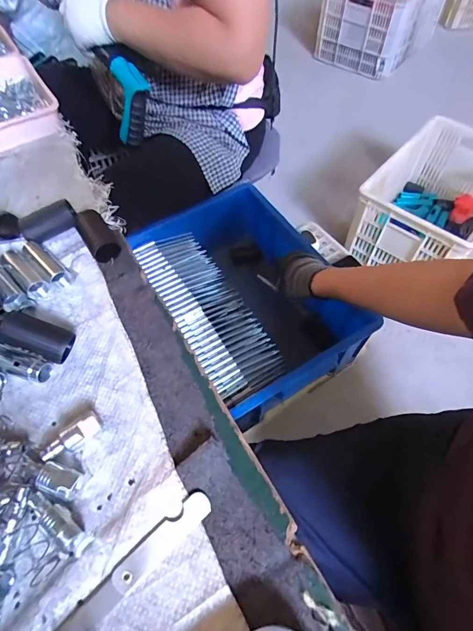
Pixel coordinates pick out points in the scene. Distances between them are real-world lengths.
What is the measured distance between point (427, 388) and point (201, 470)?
79.4 cm

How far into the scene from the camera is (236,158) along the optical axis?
2.642ft

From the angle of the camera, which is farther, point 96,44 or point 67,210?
point 96,44

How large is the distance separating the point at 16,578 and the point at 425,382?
2.970 ft

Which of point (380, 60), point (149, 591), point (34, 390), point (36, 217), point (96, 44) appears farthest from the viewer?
point (380, 60)

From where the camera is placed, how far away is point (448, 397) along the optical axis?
35.09 inches

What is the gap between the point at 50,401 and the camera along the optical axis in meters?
0.347

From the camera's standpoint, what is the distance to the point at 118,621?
25.8 cm

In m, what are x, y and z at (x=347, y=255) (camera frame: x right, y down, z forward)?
(0.266, -0.145, 0.869)

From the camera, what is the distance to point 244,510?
293mm

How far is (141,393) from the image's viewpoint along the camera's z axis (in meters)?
0.341

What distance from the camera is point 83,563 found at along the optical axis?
272mm

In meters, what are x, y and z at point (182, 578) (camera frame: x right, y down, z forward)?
(-0.040, 0.197, 0.270)

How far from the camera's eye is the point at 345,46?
187.5 centimetres

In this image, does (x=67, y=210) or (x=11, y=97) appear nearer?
(x=67, y=210)

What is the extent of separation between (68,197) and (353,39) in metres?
1.996

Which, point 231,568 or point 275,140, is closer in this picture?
point 231,568

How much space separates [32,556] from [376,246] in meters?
1.045

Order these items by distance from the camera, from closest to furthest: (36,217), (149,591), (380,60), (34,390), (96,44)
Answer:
1. (149,591)
2. (34,390)
3. (36,217)
4. (96,44)
5. (380,60)

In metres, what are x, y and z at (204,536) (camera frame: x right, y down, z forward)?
(-0.025, 0.173, 0.282)

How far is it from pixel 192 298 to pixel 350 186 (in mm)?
1117

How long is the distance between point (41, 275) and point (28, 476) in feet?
0.699

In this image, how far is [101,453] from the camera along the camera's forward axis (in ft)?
1.047
